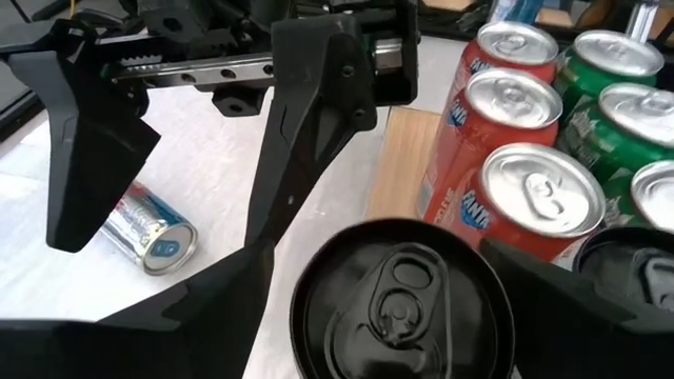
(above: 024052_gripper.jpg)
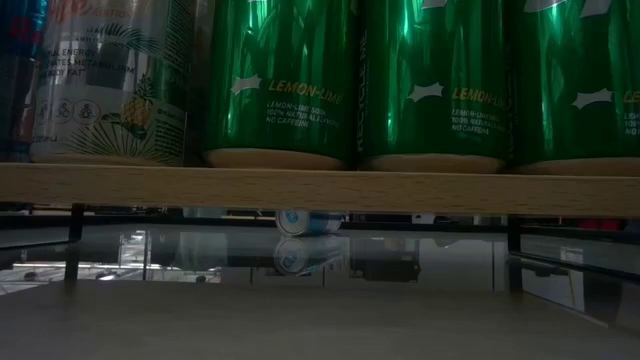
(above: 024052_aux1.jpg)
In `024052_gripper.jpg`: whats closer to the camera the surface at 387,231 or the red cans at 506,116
the surface at 387,231
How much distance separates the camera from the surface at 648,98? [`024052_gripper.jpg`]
19.5 cm
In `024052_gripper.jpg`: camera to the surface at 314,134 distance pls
11.7 cm
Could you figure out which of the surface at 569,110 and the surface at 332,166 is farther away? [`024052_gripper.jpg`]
the surface at 332,166
